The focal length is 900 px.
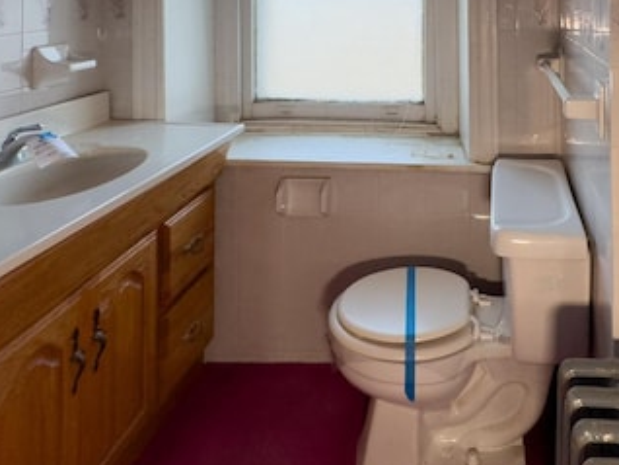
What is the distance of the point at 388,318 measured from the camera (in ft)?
7.11

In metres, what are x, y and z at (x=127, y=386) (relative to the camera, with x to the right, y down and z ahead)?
(-0.41, 0.35, 2.03)

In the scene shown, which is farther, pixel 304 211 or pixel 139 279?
pixel 304 211

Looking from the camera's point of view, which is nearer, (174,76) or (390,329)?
(390,329)

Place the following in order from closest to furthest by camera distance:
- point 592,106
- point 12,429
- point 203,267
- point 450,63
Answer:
point 12,429
point 592,106
point 203,267
point 450,63

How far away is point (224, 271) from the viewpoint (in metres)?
2.94

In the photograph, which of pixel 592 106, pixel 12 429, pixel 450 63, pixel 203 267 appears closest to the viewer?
pixel 12 429

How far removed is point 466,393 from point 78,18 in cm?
156

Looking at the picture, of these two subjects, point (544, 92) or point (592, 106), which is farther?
point (544, 92)

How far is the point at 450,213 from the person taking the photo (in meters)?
2.87

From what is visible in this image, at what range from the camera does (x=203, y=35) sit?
312cm

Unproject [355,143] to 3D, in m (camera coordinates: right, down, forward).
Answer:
(0.16, -0.31, 3.11)

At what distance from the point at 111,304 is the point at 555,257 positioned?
0.96 meters

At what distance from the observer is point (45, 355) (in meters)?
1.57

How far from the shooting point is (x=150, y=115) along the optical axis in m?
2.83

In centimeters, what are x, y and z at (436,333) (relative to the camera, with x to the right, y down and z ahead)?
(29, 23, 210)

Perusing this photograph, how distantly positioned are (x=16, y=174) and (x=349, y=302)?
0.86 meters

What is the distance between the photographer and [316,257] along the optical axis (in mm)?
2932

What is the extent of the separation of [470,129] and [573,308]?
0.94m

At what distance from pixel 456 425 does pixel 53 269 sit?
46.3 inches

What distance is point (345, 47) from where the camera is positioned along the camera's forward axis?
3242 millimetres

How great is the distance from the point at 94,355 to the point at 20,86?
89 centimetres

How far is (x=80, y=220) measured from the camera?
156 centimetres
